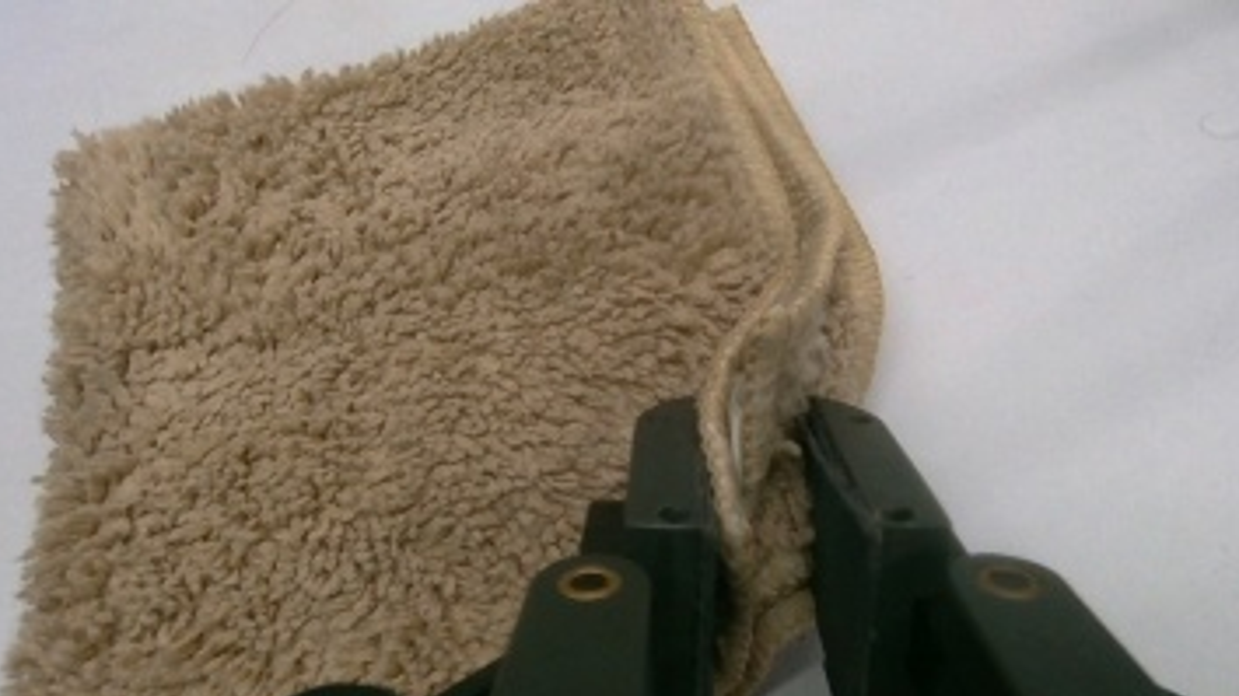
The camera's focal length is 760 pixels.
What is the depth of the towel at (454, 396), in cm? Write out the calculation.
Actual span ~ 12.6 cm
Edges: (44, 485), (879, 304)
Apparent span = sqrt((879 - 44)**2 + (485 - 304)**2) = 854 px
Depth = focal length * actual span / apparent span = 760 * 12.6 / 854 = 11.2 cm
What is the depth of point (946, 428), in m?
0.120
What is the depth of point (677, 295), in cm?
10.3
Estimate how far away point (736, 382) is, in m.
0.095
